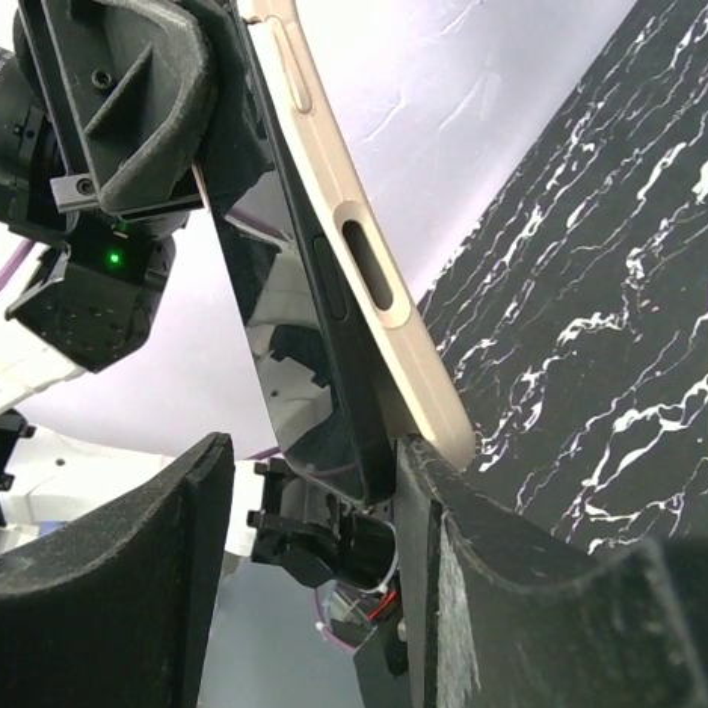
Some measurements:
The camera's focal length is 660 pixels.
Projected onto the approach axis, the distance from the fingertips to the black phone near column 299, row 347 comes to 0.016m.
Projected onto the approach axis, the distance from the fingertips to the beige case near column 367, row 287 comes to 0.015m.
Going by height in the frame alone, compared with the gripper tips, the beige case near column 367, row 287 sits higher.
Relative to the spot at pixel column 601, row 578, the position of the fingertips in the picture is higher.
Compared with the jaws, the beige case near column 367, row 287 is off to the right.
